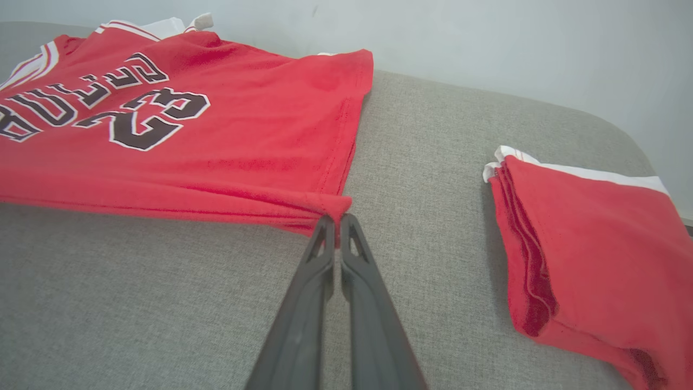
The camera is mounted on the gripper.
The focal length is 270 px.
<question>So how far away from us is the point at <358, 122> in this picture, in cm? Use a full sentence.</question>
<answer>The distance from the camera to the point at <358, 122> is 24.3cm.</answer>
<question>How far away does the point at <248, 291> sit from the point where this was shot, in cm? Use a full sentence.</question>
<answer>The estimated depth of the point at <248, 291> from the camera is 17.1cm.</answer>
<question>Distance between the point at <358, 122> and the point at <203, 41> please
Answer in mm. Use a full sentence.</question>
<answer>The Euclidean distance from the point at <358, 122> to the point at <203, 41> measures 209mm.</answer>
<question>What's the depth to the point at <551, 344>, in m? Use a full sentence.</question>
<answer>The estimated depth of the point at <551, 344> from the camera is 0.148m.</answer>
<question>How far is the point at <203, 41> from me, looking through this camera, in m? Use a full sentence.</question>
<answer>The point at <203, 41> appears at a camera distance of 0.292m.</answer>
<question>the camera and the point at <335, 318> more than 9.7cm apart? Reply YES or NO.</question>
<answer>YES</answer>
